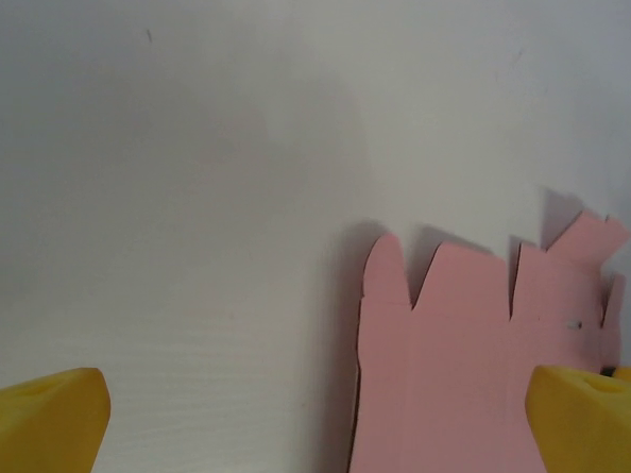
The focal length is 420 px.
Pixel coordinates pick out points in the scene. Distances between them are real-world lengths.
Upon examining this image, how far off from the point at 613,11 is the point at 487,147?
26.3 centimetres

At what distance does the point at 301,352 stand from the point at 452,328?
0.097 metres

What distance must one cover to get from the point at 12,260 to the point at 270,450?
0.110 meters

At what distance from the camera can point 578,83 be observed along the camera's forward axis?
0.330 meters

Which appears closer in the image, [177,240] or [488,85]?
[177,240]

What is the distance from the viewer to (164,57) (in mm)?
142

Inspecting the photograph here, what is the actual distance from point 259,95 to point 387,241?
8.9 centimetres

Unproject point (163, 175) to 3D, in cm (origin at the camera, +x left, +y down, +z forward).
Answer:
(5.2, -2.1, 14.1)

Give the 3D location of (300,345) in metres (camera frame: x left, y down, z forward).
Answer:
(0.006, 0.044, 0.169)

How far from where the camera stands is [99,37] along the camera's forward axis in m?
0.131

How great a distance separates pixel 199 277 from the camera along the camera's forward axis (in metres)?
0.146

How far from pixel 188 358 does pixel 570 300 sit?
0.280 m

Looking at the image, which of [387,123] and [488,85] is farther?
[488,85]

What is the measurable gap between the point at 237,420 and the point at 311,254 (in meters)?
0.069

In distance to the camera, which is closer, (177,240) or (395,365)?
(177,240)

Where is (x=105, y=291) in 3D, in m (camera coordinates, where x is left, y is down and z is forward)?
(0.065, 0.017, 0.129)

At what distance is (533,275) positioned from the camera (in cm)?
27.5

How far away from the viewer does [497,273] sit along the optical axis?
252mm

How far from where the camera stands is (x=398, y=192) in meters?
0.206

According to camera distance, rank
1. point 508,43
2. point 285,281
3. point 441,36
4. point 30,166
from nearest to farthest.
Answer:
point 30,166 < point 285,281 < point 441,36 < point 508,43

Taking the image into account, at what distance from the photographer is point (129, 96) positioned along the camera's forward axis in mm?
135

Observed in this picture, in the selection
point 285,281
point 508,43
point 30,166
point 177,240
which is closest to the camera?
point 30,166

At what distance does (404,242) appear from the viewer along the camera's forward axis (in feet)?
0.678
